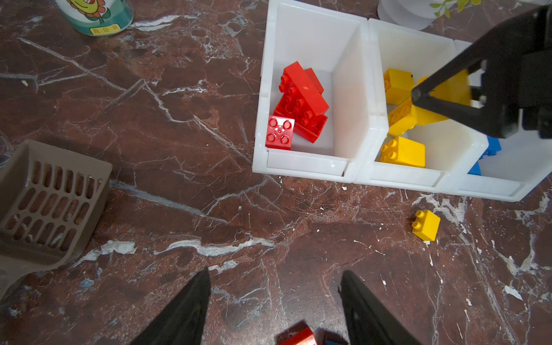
> If a zoomed-in crop is centered on the yellow lego at pixel (426, 224) and I want it on the red plastic studded brick at pixel (280, 125) instead, which way do I slide the crop, left or right?
left
> If someone behind the camera can't find the red plastic studded brick at pixel (280, 125), should I say check to the left or right of the yellow lego at pixel (426, 224)?
left
> Sweeping upward from the bottom border of the picture, would the red plastic studded brick at pixel (280, 125) be reached before the yellow lego at pixel (426, 224)?
no
